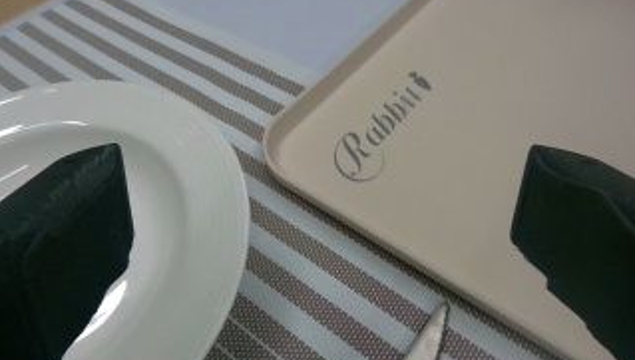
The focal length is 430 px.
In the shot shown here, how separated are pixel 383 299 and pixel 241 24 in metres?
0.24

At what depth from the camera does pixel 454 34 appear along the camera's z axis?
327 millimetres

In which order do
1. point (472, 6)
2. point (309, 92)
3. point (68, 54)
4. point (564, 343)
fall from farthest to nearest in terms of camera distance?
point (472, 6)
point (68, 54)
point (309, 92)
point (564, 343)

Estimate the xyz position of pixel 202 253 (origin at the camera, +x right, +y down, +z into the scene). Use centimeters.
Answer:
(-5.1, 3.3, 18.9)

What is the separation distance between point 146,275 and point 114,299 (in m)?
0.02

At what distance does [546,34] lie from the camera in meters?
0.33

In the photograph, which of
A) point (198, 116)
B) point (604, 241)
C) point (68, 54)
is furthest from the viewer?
point (68, 54)

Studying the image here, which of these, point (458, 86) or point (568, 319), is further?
point (458, 86)

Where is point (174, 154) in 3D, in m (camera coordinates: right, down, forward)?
(-0.075, -0.014, 0.222)

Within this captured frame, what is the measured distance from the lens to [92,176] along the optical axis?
0.252 ft

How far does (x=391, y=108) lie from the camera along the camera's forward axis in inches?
11.05

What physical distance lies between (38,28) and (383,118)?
0.29 m

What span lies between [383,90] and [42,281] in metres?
0.26

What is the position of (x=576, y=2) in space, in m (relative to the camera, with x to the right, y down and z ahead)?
(0.203, -0.140, 0.351)

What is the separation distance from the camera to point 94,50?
0.32 meters

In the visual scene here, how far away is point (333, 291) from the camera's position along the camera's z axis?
0.685 ft

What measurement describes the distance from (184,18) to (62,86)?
0.13 m

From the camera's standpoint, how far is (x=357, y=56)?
0.30 metres

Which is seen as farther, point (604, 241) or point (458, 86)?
point (458, 86)

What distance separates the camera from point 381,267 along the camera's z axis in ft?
0.71

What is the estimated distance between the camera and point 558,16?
1.117ft

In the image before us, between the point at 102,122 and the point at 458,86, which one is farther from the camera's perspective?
the point at 458,86

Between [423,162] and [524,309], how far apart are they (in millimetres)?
93
